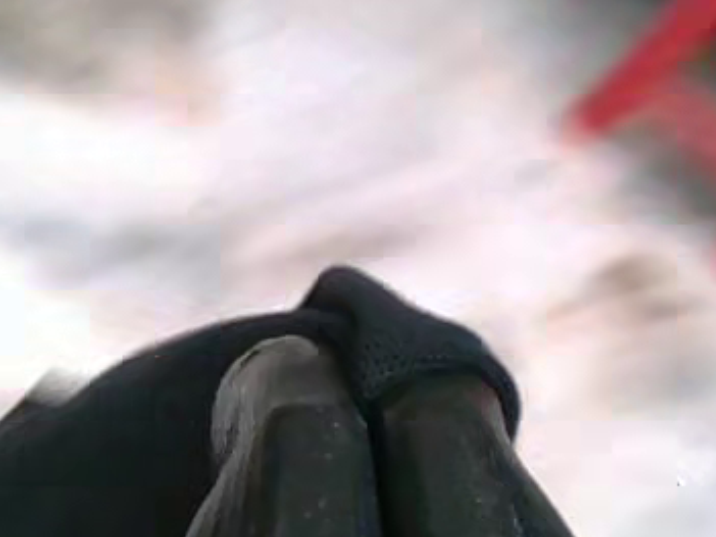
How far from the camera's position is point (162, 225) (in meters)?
0.903

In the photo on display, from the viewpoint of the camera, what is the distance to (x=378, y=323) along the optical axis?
9.0cm

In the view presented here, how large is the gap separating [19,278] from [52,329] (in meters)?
0.067

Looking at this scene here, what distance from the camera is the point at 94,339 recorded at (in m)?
0.822

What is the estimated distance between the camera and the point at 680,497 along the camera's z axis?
92.3 cm

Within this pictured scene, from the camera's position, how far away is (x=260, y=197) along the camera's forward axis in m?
0.958

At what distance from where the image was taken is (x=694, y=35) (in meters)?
1.054

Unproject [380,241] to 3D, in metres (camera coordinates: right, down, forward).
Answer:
(0.025, -0.030, 0.974)

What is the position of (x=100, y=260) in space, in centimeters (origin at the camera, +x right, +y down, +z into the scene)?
(-27.2, -0.9, 86.5)

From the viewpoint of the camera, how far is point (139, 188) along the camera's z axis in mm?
919

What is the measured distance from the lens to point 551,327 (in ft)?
3.225

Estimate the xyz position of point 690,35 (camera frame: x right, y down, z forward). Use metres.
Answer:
(0.399, -0.279, 1.055)

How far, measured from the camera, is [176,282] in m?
0.874
